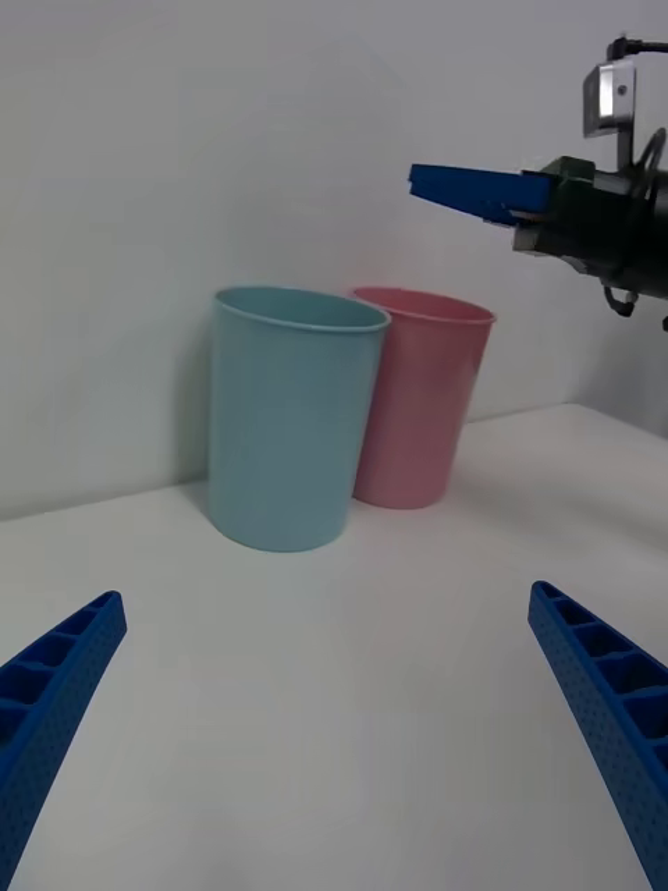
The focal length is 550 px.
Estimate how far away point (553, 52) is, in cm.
68.5
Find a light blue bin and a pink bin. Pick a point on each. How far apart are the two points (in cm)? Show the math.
Light blue bin: at (291, 397), depth ≈ 43.6 cm
Pink bin: at (430, 364), depth ≈ 52.5 cm
Offset across the image ≈ 13.3 cm
Depth offset = 52.5 - 43.6 = 8.9 cm
Straight-line distance = √(offset across the image² + depth offset²) = √(13.3² + 8.9²) = 16.0 cm
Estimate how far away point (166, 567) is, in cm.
45.5
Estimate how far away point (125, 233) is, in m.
0.47
